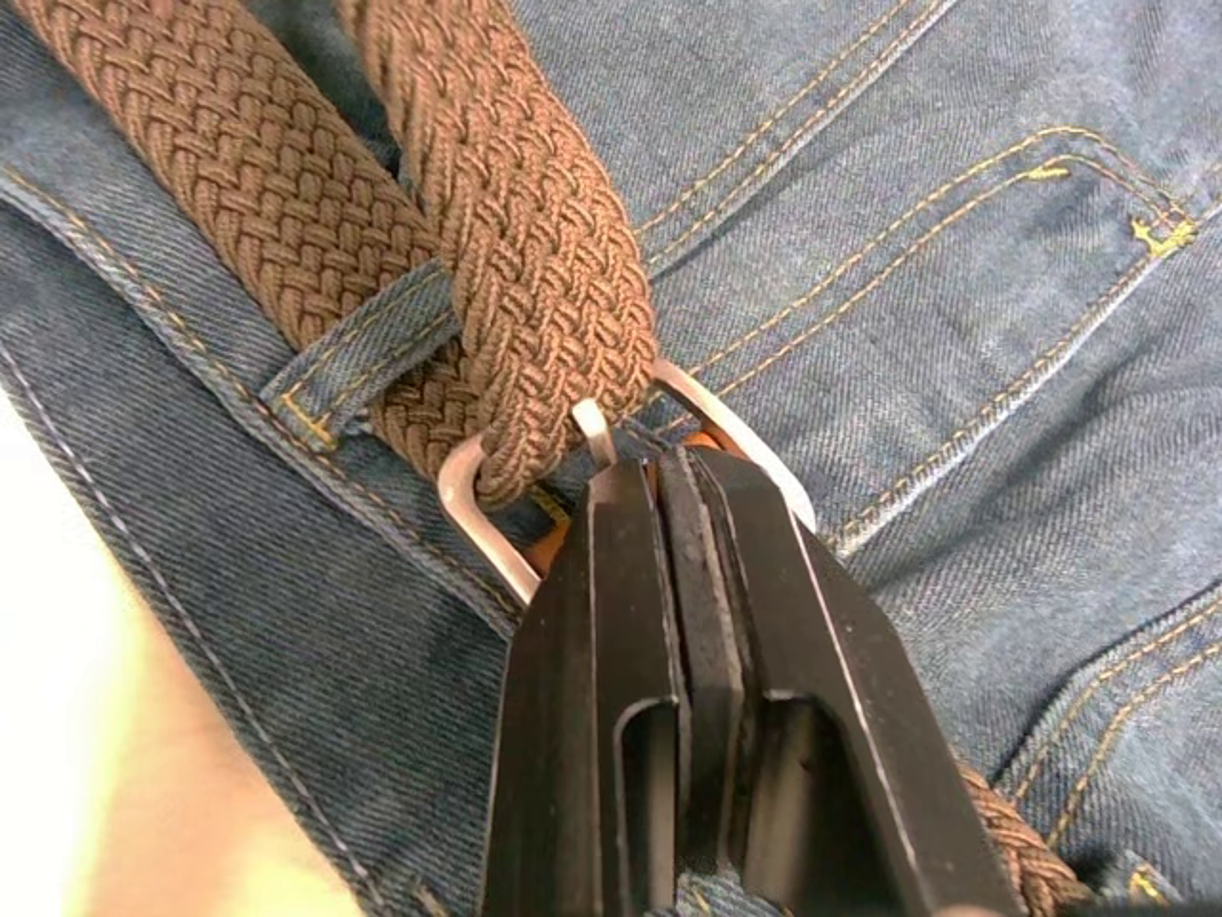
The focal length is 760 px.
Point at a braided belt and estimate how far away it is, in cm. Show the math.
Location: (256, 157)
Edges: (237, 276), (524, 41)
Span in the image = sqrt((524 - 237)^2 + (276 - 41)^2) = 371 px
Physical span ≈ 5.5 cm
Distance = focal length * physical span / span in the image = 760 * 5.5 / 371 = 11.3 cm
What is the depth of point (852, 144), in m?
0.145
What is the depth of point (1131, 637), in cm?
12.3
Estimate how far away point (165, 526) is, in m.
0.111
